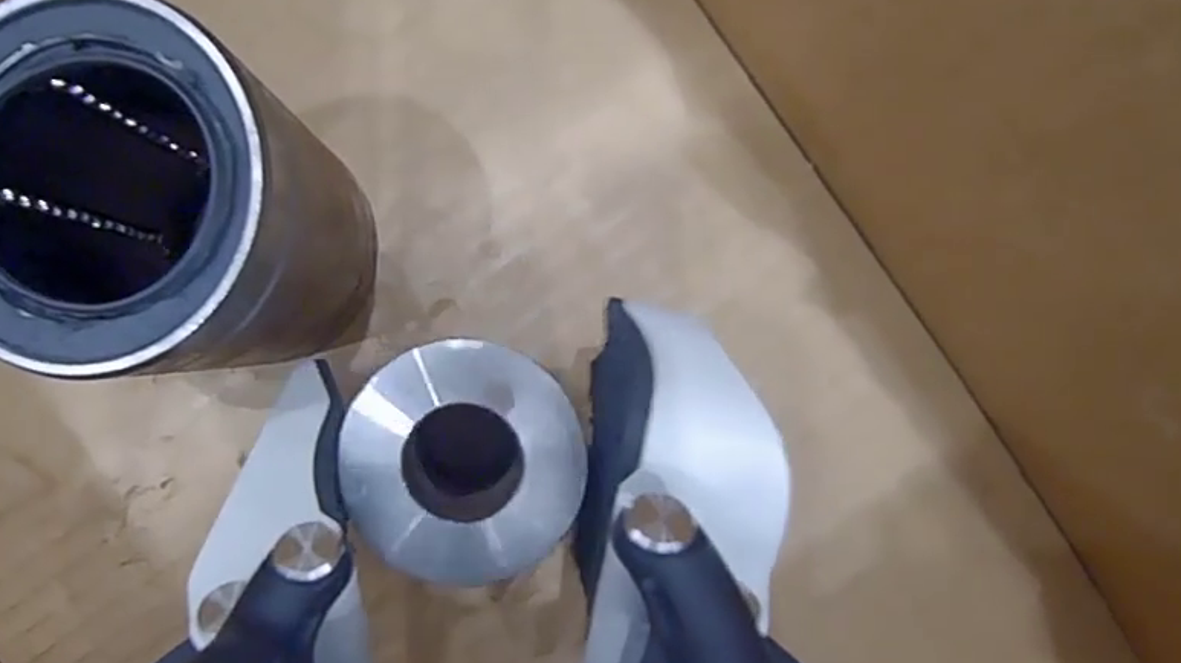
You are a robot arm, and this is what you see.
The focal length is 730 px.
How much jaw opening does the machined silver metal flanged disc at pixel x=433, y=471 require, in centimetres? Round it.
3 cm

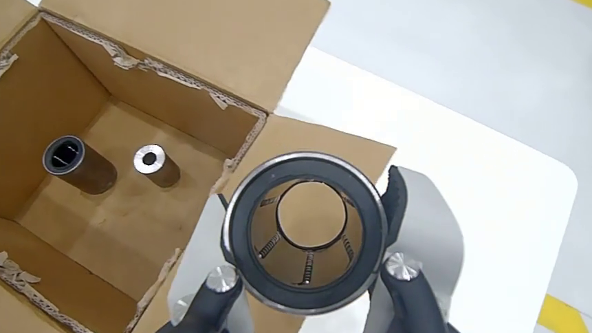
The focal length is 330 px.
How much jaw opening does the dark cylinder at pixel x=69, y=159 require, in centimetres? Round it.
5 cm

